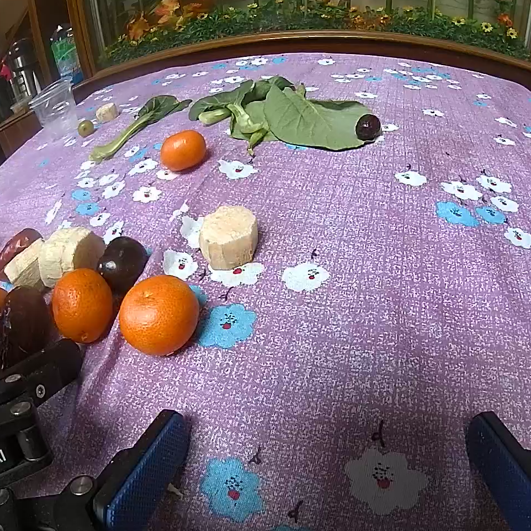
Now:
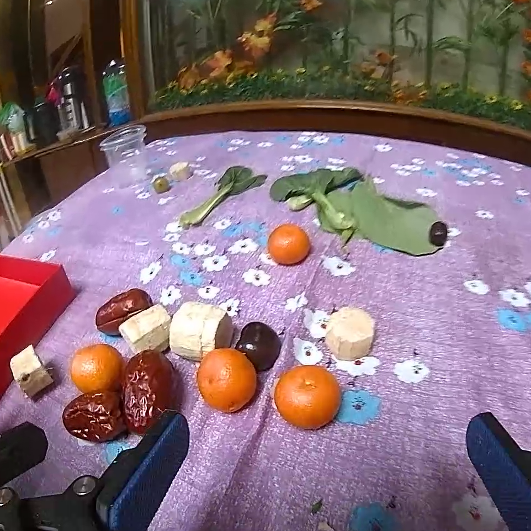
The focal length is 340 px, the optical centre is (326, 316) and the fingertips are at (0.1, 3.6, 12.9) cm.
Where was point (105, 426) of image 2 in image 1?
out of view
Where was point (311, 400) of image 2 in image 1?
[150, 317]
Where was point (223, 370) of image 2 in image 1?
[68, 292]
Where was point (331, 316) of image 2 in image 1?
[205, 219]
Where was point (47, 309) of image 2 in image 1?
out of view
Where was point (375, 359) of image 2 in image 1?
[260, 264]
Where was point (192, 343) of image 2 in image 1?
[55, 271]
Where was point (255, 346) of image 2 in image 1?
[118, 264]
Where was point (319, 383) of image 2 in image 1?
[161, 295]
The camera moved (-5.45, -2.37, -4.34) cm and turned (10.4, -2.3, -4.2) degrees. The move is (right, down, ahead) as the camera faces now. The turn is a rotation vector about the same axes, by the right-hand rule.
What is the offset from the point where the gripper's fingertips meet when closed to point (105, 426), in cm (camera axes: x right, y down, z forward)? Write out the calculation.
Same point in image 1: out of view, so can't triangulate
Estimated depth ~ 14.4 cm
Right of the camera ~ -11.6 cm
Down from the camera ~ 5.8 cm
Offset = (right, down, depth) - fingertips = (-11.6, 5.8, 14.4) - (0.1, 3.6, 12.9) = (-11.7, 2.2, 1.5) cm
Between the fingers? no
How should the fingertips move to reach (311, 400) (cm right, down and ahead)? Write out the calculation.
Same point in image 1: (150, 317)
Lens distortion: too large to triangulate
Estimated depth ~ 15.8 cm
Right of the camera = (x - centre x) * depth / focal length = (311 - 326) * 15.8 / 340 = -0.7 cm
Down from the camera = (y - centre y) * depth / focal length = (400 - 316) * 15.8 / 340 = 3.9 cm
Offset = (right, down, depth) - fingertips = (-0.7, 3.9, 15.8) - (0.1, 3.6, 12.9) = (-0.8, 0.3, 2.9) cm
Between the fingers? no
